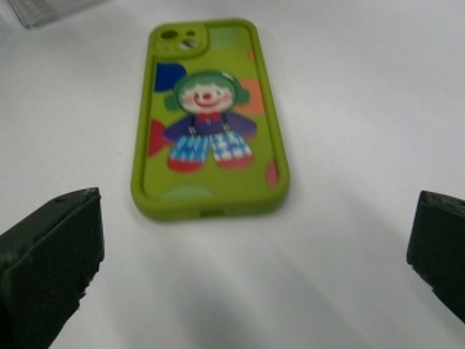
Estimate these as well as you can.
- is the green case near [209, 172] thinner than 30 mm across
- No.
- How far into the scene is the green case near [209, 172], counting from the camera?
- The camera is 0.151 m from the green case near [209, 172].
